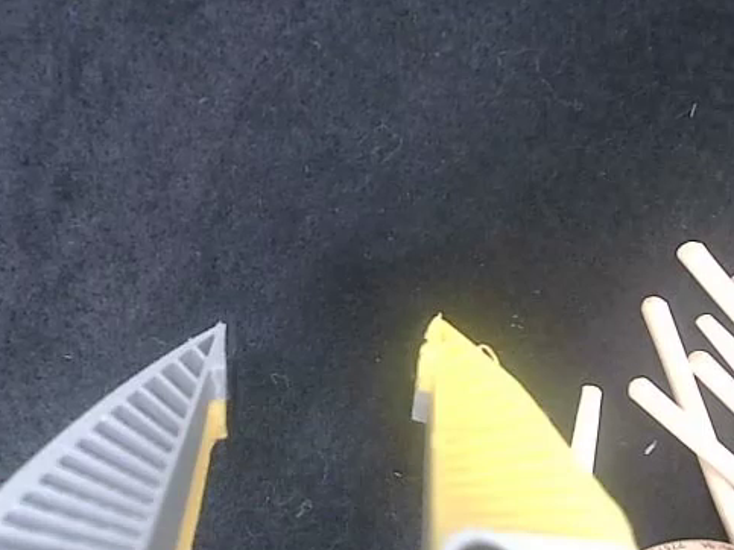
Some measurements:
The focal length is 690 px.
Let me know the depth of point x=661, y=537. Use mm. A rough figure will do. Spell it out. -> One hundred eighty-three millimetres
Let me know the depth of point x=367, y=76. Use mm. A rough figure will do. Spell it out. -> One hundred forty-two millimetres
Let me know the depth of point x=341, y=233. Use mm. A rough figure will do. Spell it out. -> One hundred fifty millimetres
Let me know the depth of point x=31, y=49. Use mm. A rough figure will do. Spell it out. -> One hundred thirty-one millimetres
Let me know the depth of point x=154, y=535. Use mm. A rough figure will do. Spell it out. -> Eighty-five millimetres
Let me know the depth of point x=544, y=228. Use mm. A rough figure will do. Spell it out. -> One hundred fifty-seven millimetres
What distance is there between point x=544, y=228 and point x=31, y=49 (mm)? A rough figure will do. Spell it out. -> One hundred fourteen millimetres
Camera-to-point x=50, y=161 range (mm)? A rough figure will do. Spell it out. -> One hundred thirty-eight millimetres
